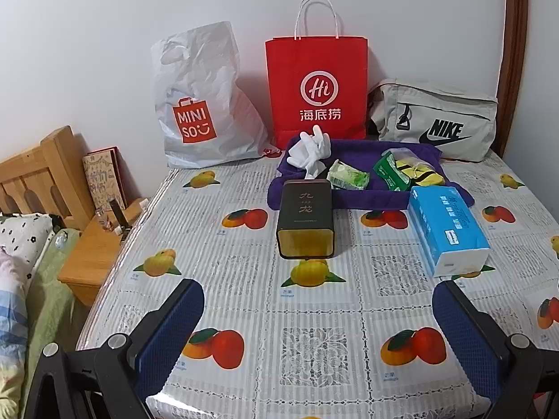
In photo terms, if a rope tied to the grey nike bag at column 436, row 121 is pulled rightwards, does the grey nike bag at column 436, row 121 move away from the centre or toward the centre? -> Away from the centre
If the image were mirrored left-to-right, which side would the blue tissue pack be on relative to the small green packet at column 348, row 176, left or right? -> Left
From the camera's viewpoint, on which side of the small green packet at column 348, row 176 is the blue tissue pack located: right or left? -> Right
